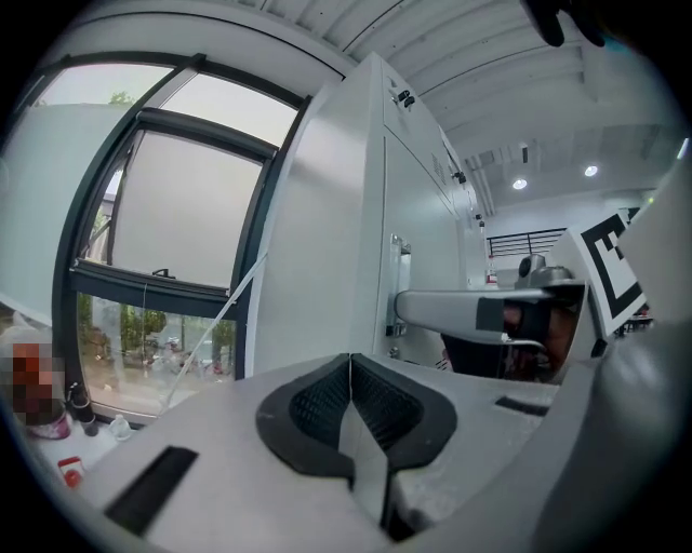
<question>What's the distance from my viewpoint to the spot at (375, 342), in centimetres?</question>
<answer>Around 14.4 centimetres.</answer>
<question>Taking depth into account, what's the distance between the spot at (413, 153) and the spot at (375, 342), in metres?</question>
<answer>That's roughly 0.302 metres.</answer>
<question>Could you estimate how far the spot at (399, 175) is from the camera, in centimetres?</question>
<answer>Maybe 19.2 centimetres.</answer>
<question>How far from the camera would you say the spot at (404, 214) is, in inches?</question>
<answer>7.5 inches.</answer>
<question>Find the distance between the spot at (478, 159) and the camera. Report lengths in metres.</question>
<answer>It's 3.059 metres away.</answer>
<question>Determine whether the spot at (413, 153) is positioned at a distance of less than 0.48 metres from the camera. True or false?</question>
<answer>true</answer>
